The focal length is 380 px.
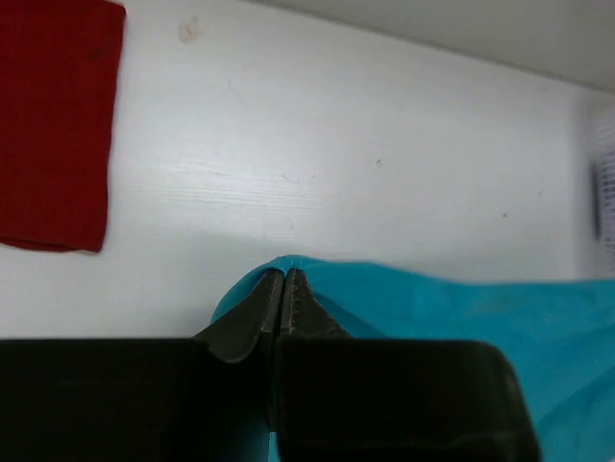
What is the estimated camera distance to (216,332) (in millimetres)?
83

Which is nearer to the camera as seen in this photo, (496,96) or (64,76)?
(64,76)

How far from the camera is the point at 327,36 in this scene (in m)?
0.454

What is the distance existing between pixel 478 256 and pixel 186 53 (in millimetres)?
438

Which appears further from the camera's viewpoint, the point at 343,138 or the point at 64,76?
the point at 343,138

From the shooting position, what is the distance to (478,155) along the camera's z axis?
0.511 m

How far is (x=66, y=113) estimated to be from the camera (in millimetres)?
370

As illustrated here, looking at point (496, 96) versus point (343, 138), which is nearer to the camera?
point (343, 138)

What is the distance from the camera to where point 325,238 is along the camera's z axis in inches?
17.55

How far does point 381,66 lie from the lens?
47.4 cm

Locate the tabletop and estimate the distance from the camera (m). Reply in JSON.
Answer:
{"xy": [384, 164], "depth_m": 0.471}

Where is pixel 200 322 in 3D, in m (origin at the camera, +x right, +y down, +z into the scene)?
(-0.107, 0.094, 0.402)

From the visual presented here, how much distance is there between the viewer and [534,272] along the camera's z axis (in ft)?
1.745

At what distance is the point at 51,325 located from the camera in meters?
0.363

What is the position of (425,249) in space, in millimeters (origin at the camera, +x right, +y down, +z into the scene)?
(160, 19, 482)

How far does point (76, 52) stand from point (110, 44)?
0.033 m

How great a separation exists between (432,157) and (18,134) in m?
0.462

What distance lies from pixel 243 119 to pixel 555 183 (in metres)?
0.460
